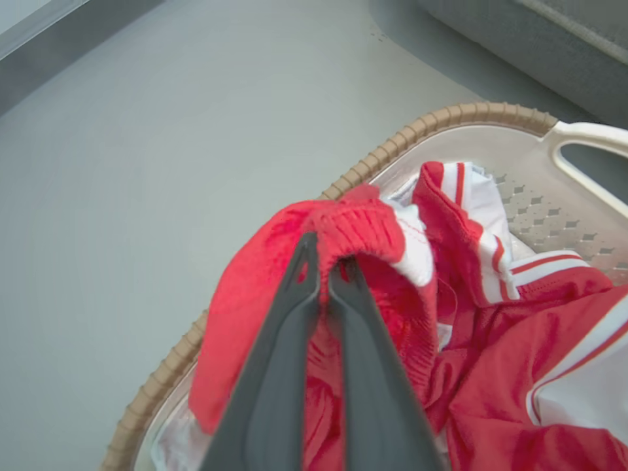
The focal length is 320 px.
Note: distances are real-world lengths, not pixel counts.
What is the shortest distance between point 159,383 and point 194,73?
1.220 feet

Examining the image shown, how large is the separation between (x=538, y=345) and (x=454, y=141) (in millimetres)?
131

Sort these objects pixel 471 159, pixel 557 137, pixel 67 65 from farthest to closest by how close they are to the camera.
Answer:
1. pixel 67 65
2. pixel 471 159
3. pixel 557 137

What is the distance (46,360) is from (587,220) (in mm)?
463

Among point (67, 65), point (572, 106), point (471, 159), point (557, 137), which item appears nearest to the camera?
point (557, 137)

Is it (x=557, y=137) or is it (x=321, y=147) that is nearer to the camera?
(x=557, y=137)

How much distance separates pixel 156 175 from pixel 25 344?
214 millimetres

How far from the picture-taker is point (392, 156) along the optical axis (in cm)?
19.4

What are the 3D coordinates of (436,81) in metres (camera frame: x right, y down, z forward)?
(0.146, -0.184, 0.380)

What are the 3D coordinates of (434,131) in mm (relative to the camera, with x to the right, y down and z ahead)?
(75, -65, 199)

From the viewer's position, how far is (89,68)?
15.81 inches

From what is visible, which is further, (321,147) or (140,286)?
(321,147)

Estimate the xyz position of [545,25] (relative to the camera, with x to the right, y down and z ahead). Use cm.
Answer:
(19.7, -17.9, 26.4)

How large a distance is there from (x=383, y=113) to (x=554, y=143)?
0.21m

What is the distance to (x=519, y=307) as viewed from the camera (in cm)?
18.7

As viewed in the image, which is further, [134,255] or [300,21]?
[300,21]

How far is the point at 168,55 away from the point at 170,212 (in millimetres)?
216

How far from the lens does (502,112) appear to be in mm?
186

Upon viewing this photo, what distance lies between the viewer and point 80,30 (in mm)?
420

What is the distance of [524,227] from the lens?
0.23 metres

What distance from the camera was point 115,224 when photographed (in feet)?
1.10

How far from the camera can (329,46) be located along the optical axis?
0.40m

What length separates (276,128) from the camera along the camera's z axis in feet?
1.20
